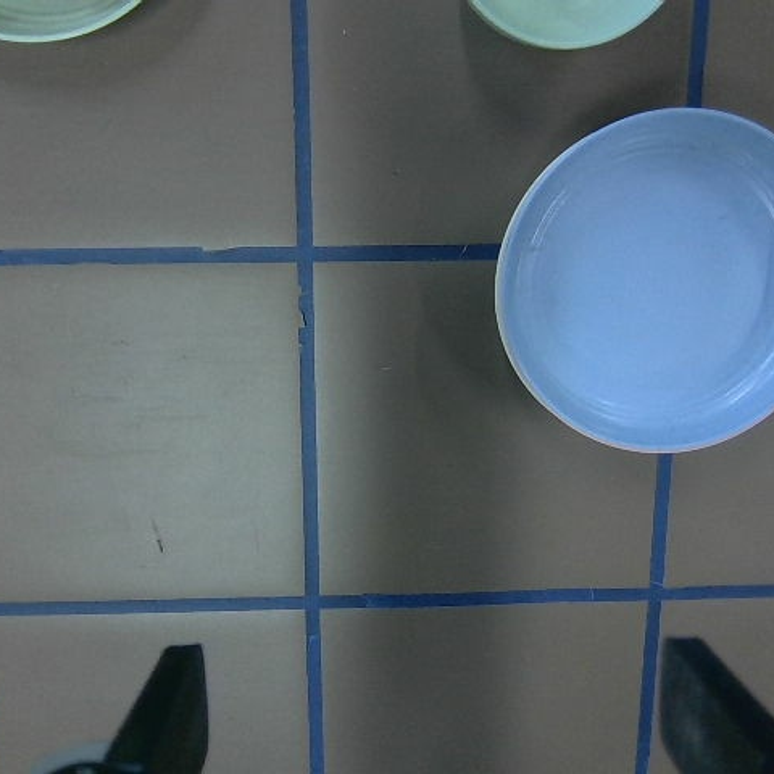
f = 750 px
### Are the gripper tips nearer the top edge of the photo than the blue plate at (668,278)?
no

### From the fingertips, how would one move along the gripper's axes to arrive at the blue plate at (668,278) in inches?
6.9 inches to the right / 3.6 inches up / 13.1 inches forward

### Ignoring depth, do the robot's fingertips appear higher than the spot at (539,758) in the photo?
yes

